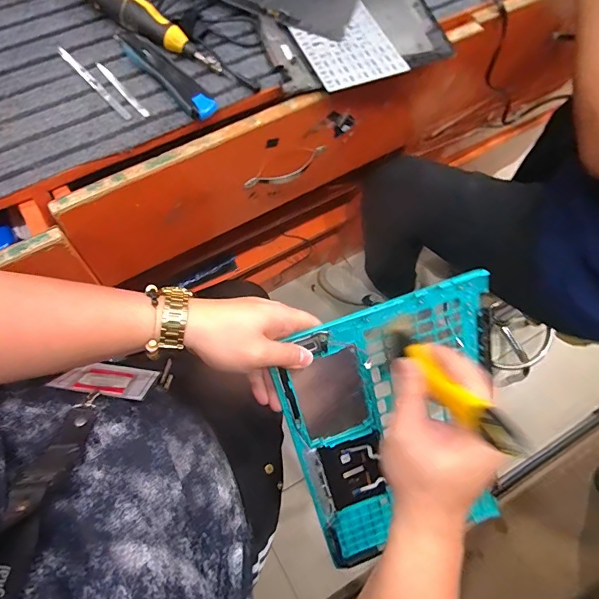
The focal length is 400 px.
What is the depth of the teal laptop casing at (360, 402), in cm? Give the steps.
Opposite edges: (295, 334), (370, 560)
True size across the view ≈ 27.6 cm
Apparent size = √((370 - 295)² + (560 - 334)²) = 238 px
Distance from the camera = focal length · true size / apparent size = 400 · 27.6 / 238 = 46.4 cm
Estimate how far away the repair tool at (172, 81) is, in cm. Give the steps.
Opposite edges: (122, 31), (211, 116)
True size across the view ≈ 14.5 cm
Apparent size = √((211 - 122)² + (116 - 31)²) = 123 px
Distance from the camera = focal length · true size / apparent size = 400 · 14.5 / 123 = 47.2 cm
